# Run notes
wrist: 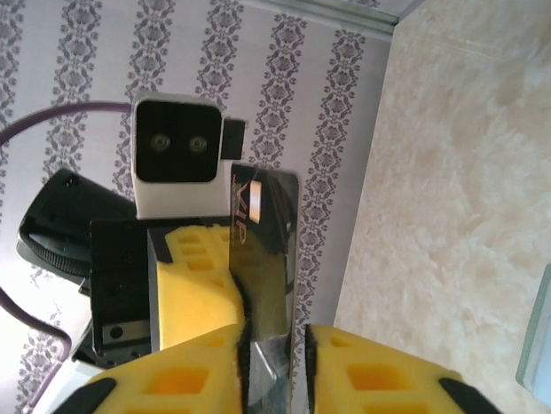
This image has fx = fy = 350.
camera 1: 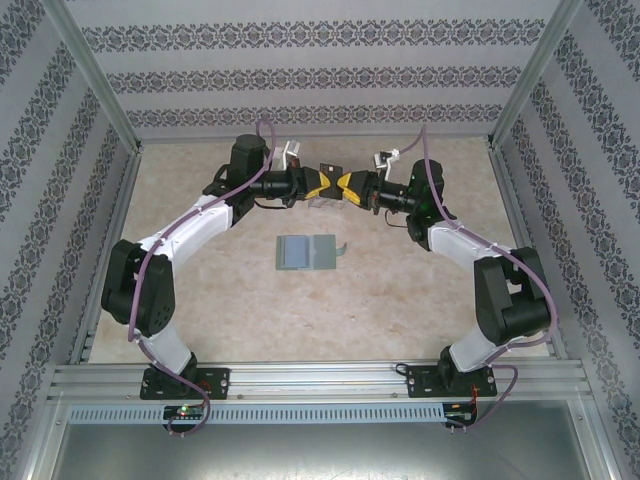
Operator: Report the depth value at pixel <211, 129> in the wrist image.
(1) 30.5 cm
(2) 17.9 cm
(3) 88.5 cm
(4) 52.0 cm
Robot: 2
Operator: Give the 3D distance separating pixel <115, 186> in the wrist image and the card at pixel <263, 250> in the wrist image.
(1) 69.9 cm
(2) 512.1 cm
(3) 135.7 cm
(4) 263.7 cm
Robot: 1
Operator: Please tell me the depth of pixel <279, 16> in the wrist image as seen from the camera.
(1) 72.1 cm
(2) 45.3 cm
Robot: 1
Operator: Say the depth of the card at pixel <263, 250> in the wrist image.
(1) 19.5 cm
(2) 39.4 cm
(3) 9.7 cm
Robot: 3
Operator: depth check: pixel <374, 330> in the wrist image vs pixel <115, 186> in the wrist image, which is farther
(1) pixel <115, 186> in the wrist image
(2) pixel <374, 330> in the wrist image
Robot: 1
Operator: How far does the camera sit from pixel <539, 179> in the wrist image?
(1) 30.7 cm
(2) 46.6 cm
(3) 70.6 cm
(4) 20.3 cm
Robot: 1
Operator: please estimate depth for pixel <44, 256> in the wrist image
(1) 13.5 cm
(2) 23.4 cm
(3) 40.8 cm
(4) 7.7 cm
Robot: 2
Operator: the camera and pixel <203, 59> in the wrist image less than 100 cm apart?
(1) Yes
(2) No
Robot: 1
